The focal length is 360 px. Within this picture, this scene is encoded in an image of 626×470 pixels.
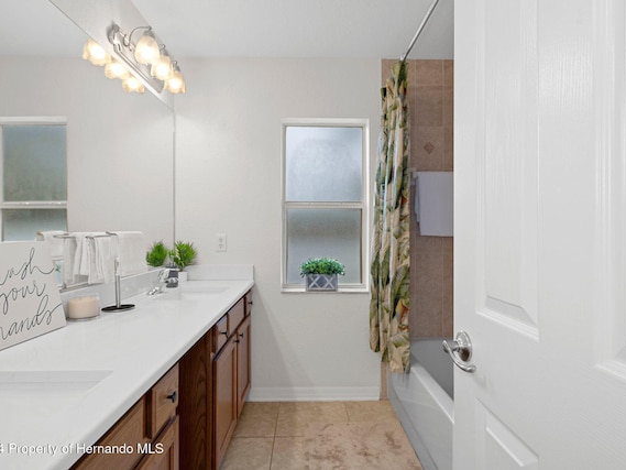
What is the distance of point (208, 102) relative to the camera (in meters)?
2.59

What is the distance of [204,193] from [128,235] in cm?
82

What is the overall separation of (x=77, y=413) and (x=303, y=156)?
2.33 m

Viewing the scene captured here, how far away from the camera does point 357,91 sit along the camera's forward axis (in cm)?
261

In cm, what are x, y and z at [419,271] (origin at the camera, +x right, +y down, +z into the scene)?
(76, 26, 258)

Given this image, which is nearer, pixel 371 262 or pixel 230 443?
pixel 230 443

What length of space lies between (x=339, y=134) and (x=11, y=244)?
84.6 inches

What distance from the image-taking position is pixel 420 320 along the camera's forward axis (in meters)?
2.59

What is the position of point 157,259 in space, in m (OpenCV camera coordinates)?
(-0.99, 0.16, 2.35)

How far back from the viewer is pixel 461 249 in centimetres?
88

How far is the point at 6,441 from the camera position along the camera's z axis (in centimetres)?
67

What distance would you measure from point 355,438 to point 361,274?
3.69ft

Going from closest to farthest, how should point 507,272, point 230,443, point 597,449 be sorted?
point 597,449 < point 507,272 < point 230,443

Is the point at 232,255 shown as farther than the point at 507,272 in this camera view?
Yes

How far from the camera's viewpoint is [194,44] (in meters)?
2.42

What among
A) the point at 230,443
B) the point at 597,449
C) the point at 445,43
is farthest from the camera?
the point at 445,43

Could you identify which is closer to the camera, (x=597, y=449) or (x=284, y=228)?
(x=597, y=449)

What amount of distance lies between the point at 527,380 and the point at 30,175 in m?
1.63

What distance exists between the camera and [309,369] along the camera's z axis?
2.60m

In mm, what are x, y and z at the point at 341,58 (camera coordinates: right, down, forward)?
(204, -1253, 2594)

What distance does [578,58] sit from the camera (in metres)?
0.51

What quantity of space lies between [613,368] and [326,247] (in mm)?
2361

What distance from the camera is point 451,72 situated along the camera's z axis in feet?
8.57
